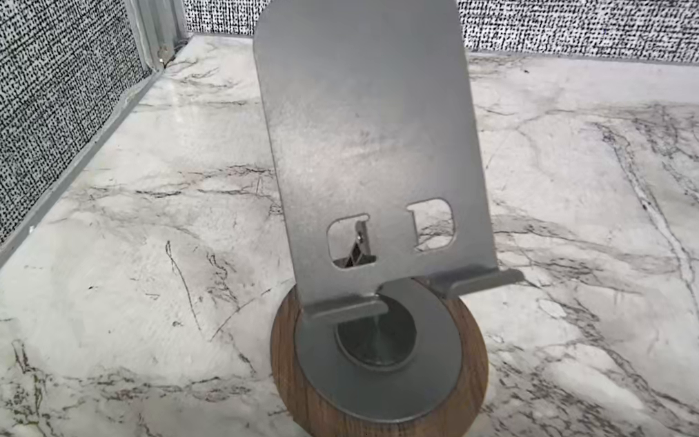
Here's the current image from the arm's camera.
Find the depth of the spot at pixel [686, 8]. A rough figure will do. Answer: 42 cm
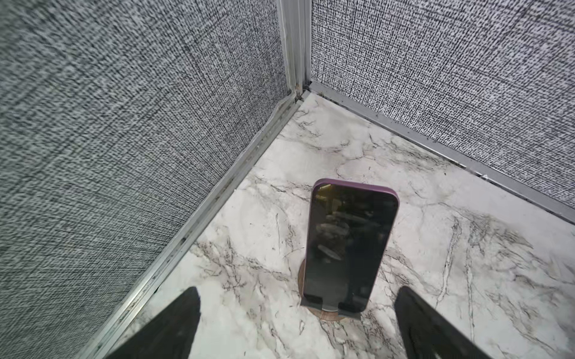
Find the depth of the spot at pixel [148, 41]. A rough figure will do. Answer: 21 cm
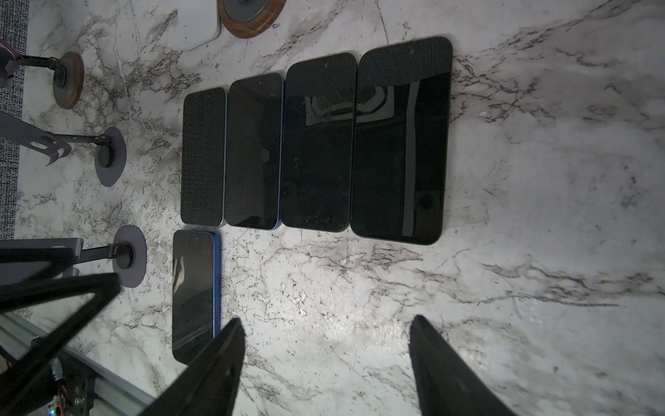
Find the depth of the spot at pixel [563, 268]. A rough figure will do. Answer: 15 cm
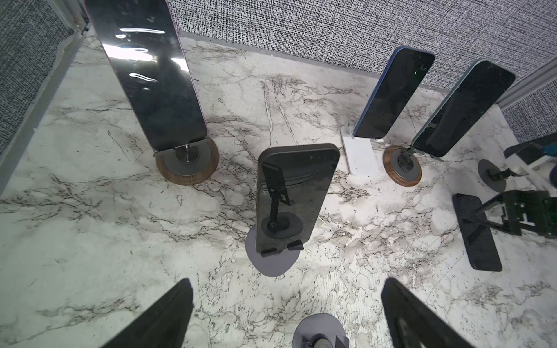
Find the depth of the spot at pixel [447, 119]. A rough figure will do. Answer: 33 cm
